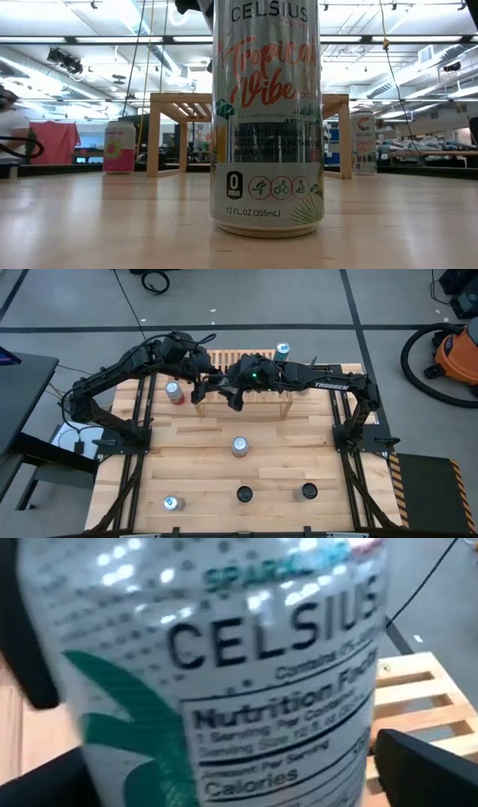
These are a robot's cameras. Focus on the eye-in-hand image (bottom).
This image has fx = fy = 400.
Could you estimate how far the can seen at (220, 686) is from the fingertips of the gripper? approx. 60 mm
